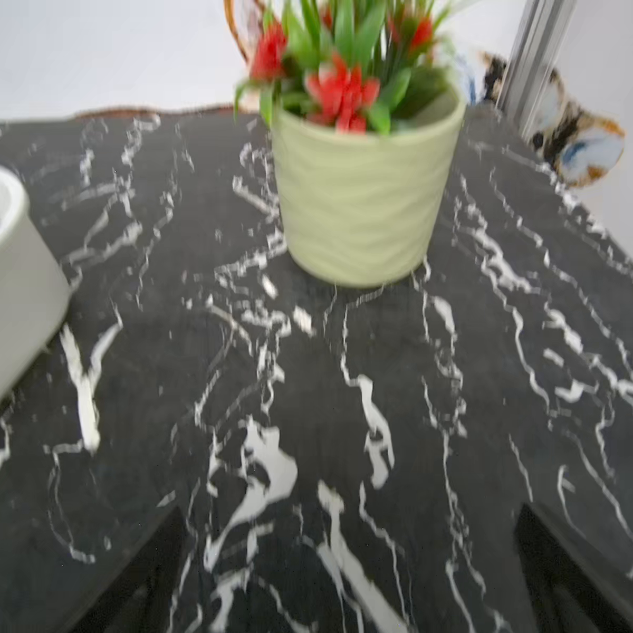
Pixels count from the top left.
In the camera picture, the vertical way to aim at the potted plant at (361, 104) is up.
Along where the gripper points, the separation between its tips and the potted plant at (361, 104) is 12 cm.
